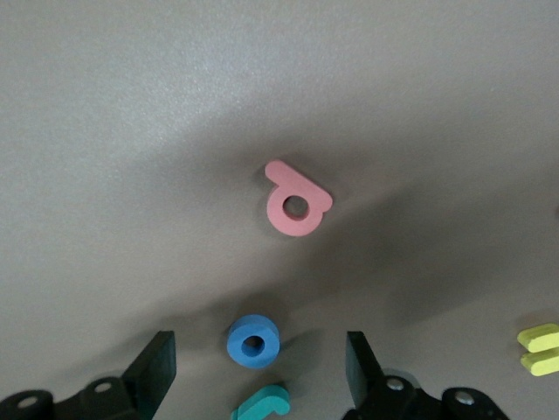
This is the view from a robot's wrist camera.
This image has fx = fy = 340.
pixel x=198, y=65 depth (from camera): 0.136 meters
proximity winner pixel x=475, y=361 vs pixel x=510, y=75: pixel x=510, y=75
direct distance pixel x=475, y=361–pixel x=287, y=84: 0.169 meters
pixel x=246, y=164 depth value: 0.146 meters
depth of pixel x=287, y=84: 0.139 meters
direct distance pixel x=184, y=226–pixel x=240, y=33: 0.084 meters
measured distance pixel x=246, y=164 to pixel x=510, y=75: 0.119 meters
